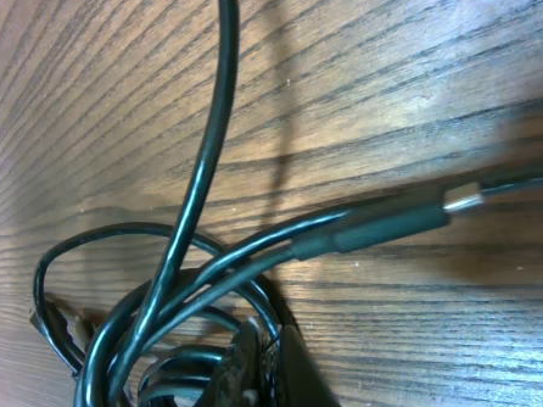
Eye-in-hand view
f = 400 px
claw tip to the plug at (463,201) distance = 56mm
